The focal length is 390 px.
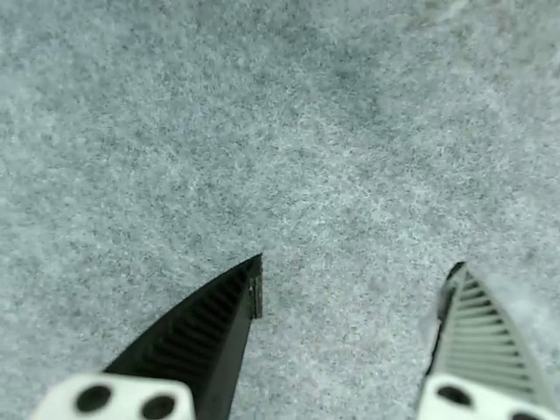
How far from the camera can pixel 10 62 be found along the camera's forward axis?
0.157 meters

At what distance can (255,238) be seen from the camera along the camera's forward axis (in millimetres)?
169

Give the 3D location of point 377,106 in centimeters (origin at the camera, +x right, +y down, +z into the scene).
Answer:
(3.8, -4.1, 15.5)

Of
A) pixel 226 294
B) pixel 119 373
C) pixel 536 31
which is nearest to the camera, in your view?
pixel 119 373

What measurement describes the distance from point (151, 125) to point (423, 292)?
5.26 inches

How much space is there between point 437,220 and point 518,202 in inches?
1.27

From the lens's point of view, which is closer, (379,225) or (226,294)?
(226,294)

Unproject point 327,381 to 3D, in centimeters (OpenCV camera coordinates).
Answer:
(2.2, 7.9, 18.2)

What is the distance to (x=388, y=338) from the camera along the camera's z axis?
176 mm

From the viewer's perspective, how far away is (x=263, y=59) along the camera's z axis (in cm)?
15.3

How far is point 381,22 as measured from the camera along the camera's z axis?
14.9 centimetres

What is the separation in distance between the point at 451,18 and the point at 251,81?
0.256ft

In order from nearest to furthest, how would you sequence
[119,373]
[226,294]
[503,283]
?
[119,373]
[226,294]
[503,283]

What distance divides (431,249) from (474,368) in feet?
0.297

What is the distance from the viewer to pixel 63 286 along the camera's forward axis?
17.7 centimetres

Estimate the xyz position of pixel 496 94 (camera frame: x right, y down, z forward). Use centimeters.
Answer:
(8.3, -4.4, 15.2)

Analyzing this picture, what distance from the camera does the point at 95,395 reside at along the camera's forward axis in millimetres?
74

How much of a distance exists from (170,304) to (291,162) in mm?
84

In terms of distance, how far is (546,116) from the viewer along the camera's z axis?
153 mm

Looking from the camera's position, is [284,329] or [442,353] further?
[284,329]

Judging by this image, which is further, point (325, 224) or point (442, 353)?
point (325, 224)

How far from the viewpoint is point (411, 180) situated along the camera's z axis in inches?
6.32

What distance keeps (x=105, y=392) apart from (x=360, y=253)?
0.382ft
